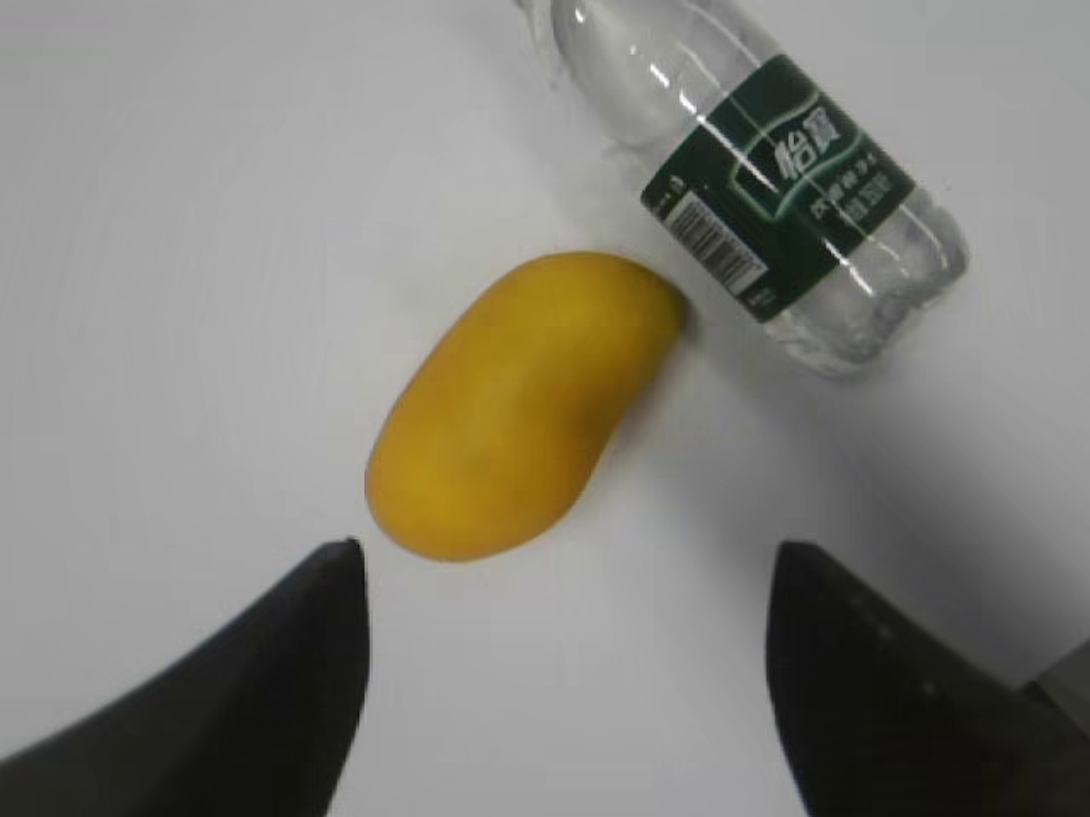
(1) The yellow mango: how wide? Tell me briefly.
Solution: Maybe 0.062 meters.
(2) what length is the yellow mango
Tell me briefly.
Solution: Estimated 0.109 meters.
(3) If you stretched a string from the bottle near (785, 199) straight to the yellow mango near (494, 438), how long would it be? Tell me briefly.
Solution: They're about 0.104 meters apart.
(4) Guess how far the yellow mango is from the lens. Tell me briefly.
Solution: That's 0.244 meters.
